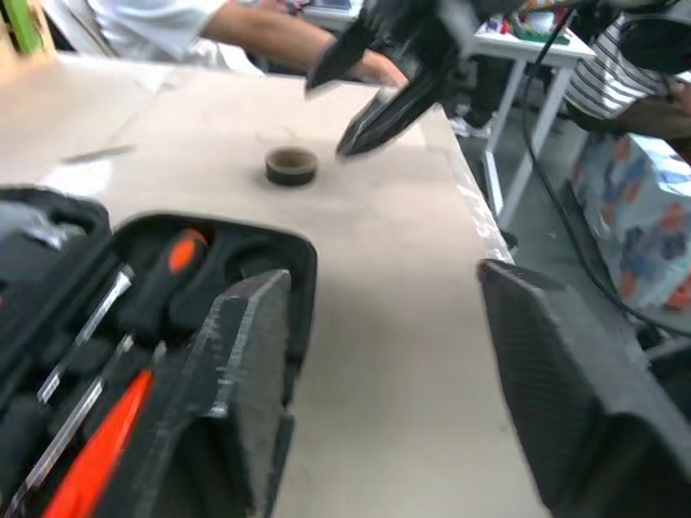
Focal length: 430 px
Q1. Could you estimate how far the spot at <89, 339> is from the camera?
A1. Roughly 201 millimetres from the viewpoint.

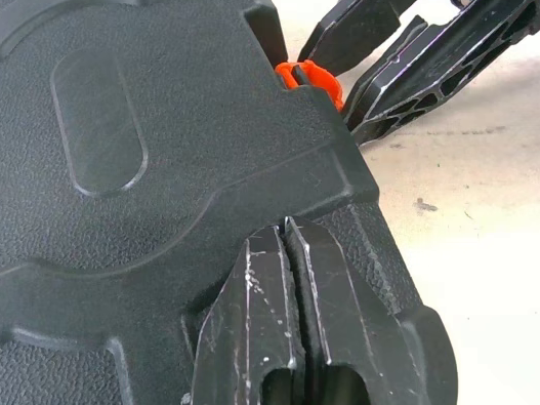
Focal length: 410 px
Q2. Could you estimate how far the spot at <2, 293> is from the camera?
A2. Roughly 88 millimetres from the viewpoint.

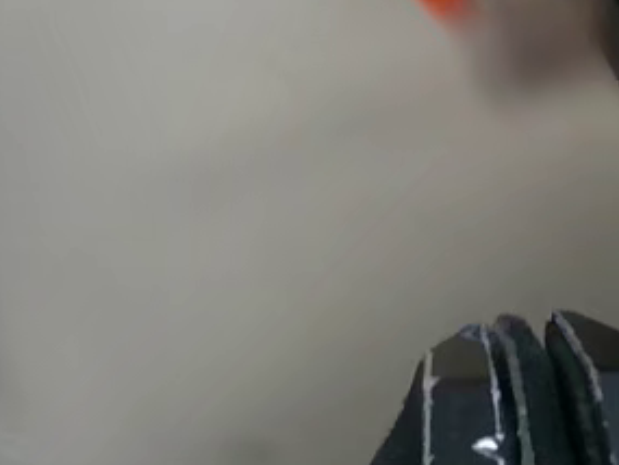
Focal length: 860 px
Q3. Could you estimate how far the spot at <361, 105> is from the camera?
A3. Roughly 156 millimetres from the viewpoint.

